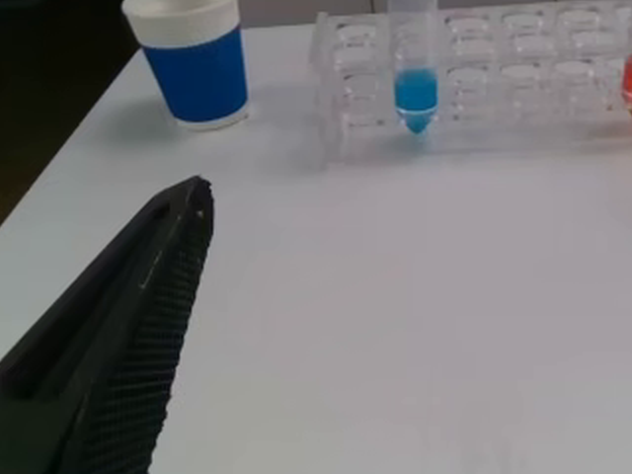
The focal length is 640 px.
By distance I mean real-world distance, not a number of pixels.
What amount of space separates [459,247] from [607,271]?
79 millimetres

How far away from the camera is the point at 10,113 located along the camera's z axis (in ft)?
7.66

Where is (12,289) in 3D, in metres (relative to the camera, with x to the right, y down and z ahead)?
(-0.166, 0.029, 0.377)

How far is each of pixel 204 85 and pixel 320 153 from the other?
97 millimetres

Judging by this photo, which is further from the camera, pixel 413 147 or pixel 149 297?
pixel 413 147

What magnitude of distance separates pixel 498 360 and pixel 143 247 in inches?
8.62

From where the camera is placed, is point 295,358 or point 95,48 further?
point 95,48

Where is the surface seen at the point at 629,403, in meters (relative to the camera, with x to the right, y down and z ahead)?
(0.131, 0.070, 0.254)

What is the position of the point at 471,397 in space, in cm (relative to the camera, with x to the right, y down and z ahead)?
(6.7, 6.9, 27.1)

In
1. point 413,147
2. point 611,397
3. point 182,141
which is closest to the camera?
point 611,397

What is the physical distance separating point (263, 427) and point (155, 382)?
194mm

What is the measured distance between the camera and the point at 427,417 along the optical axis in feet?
0.88

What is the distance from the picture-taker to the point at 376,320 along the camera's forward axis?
31.4 cm

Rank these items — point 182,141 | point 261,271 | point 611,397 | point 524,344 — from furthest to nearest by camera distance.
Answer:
point 182,141 > point 261,271 > point 524,344 > point 611,397

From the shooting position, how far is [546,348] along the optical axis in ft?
0.93

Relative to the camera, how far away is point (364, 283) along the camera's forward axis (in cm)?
33.5

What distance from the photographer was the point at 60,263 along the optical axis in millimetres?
390

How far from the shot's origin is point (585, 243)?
13.02 inches

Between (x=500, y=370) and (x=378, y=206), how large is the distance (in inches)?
5.43

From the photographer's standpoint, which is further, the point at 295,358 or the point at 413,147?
the point at 413,147

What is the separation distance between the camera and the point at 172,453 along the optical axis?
277 mm

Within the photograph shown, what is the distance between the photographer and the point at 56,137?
2.15 meters

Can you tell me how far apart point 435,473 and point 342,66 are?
0.802 feet
